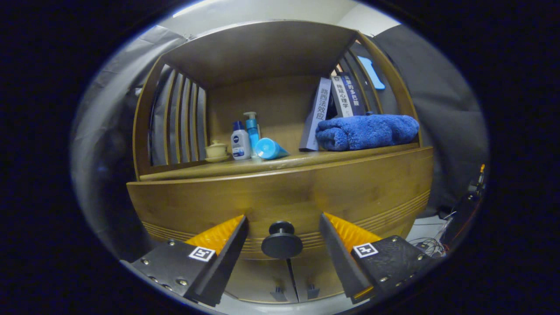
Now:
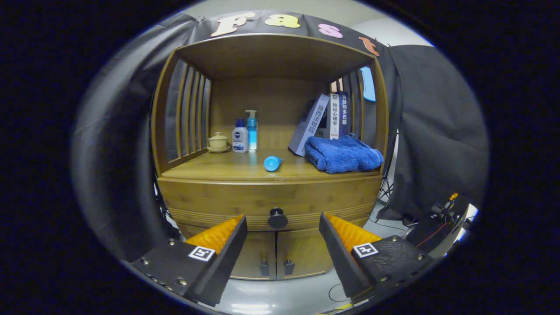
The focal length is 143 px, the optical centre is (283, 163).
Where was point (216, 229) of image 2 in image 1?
on the gripper
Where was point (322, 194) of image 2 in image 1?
[353, 183]
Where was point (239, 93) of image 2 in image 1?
[235, 98]
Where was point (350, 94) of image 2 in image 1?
[352, 75]
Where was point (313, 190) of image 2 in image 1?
[338, 178]
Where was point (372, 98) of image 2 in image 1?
[381, 86]
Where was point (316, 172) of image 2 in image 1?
[336, 153]
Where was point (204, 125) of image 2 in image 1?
[200, 136]
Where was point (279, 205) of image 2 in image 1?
[283, 211]
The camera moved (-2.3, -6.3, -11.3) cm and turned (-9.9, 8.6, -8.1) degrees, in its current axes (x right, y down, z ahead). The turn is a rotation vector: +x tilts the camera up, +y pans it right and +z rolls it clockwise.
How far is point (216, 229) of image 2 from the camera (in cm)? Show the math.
In image 1: it moves with the camera, so can't triangulate
Depth by eye ≈ 10.6 cm
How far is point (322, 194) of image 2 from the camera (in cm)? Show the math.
In image 1: (353, 183)
Lens distortion: too large to triangulate
Depth by eye ≈ 28.1 cm
